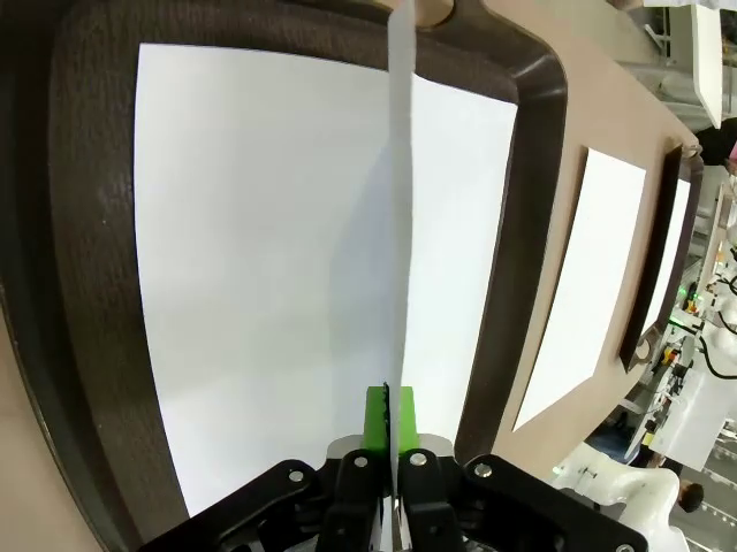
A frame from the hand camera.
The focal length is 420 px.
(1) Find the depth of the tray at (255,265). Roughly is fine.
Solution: Close to 0.17 meters.
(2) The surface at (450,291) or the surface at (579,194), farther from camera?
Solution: The surface at (579,194) is more distant.
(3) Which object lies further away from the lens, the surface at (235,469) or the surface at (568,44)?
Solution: The surface at (568,44) is farther.
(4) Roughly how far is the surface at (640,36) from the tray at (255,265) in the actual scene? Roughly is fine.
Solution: I get 3.42 meters.
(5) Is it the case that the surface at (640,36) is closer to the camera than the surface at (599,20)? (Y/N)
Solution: N
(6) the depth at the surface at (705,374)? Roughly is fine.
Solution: 1.74 meters.
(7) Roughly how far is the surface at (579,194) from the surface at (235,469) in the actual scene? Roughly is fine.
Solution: About 0.34 meters.
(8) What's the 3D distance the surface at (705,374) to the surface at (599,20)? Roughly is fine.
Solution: Roughly 2.09 meters in a straight line.
